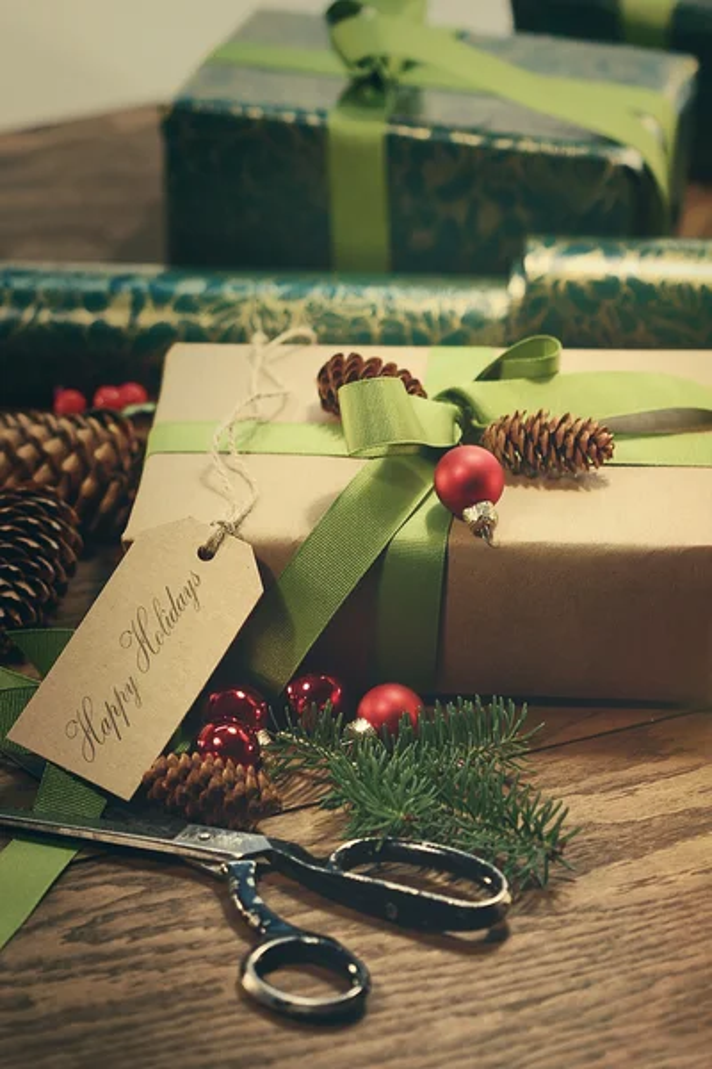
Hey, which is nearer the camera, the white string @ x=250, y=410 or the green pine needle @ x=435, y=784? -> the green pine needle
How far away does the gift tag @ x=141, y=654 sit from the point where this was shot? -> ~62.7 centimeters
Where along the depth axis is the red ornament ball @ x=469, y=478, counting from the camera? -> ~62.8 centimeters
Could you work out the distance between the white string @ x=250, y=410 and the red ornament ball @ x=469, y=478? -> ~11.3 centimeters
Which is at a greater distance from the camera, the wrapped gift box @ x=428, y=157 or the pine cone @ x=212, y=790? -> the wrapped gift box
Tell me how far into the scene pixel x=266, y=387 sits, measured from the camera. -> ~72.6 centimeters
